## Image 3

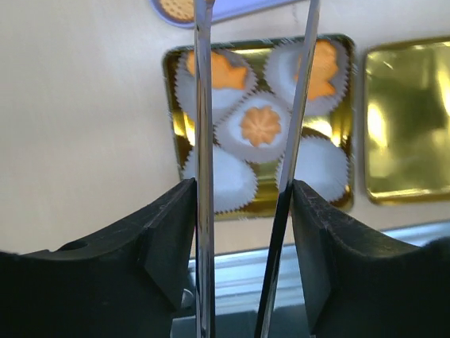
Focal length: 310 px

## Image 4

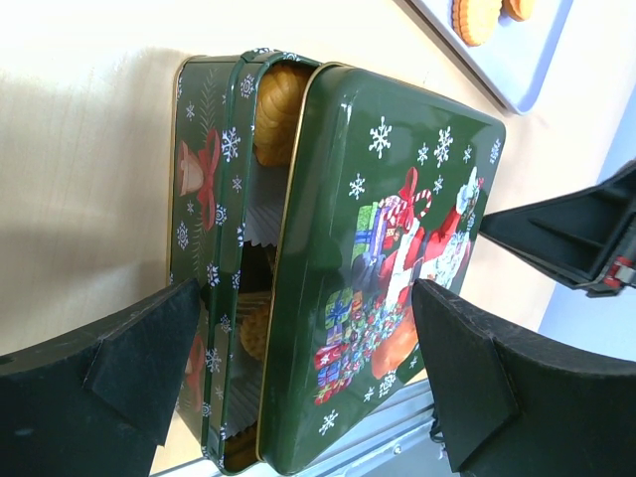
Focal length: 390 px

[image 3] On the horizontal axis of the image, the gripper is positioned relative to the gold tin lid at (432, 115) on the left.
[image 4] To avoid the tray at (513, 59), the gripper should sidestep left.
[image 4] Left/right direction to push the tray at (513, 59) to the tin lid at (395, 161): left.
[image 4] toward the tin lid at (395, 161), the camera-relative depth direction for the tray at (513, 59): closer
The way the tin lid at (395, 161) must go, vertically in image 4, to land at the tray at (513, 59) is up.
